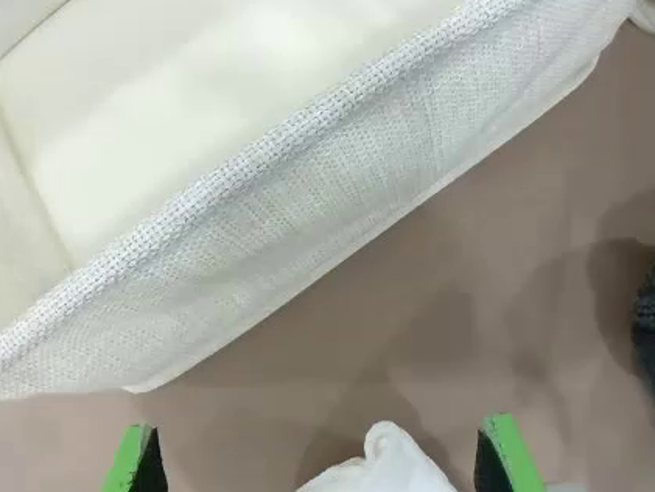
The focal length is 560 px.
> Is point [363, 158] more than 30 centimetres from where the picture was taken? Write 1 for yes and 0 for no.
0
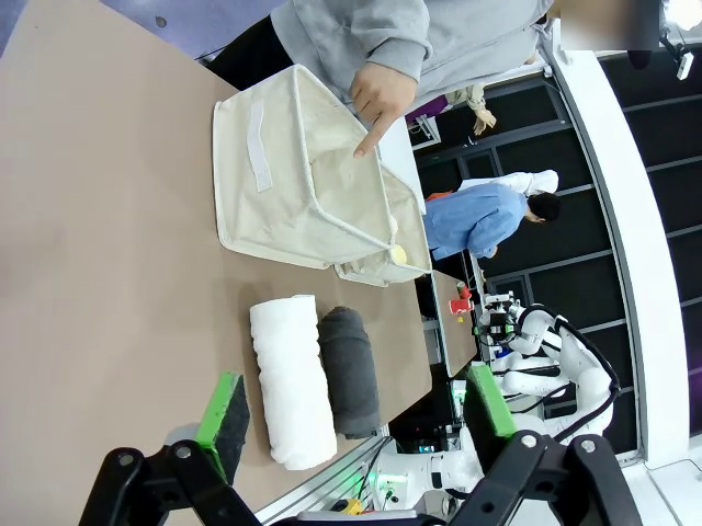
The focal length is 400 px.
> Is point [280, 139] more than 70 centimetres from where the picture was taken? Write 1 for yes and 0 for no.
0
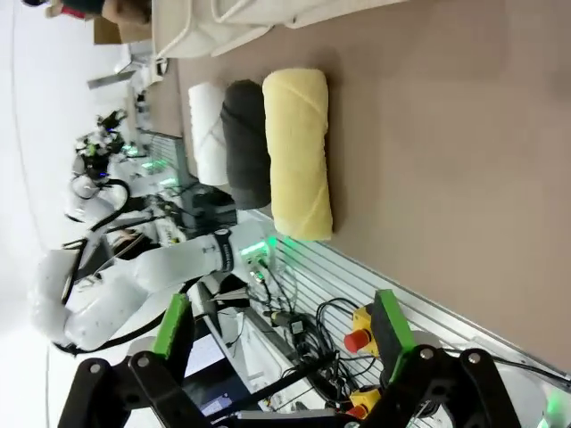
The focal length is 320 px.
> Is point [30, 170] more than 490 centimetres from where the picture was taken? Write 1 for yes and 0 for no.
0
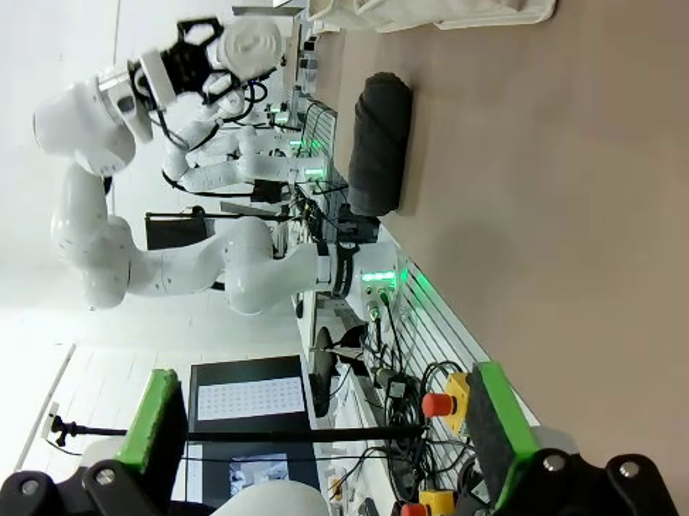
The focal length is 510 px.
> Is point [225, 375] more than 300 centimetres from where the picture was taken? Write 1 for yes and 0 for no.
0
